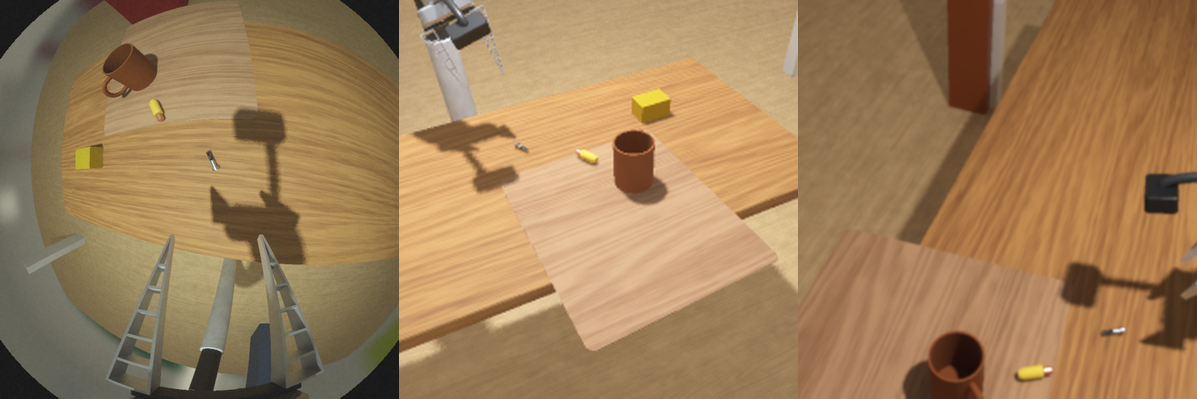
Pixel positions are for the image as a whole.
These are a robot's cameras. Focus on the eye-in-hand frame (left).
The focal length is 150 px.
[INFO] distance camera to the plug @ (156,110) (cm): 23.1
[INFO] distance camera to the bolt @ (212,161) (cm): 23.5
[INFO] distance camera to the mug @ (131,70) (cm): 17.8
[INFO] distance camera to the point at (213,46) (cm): 19.1
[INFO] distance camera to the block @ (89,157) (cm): 26.5
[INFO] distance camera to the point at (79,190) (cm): 35.3
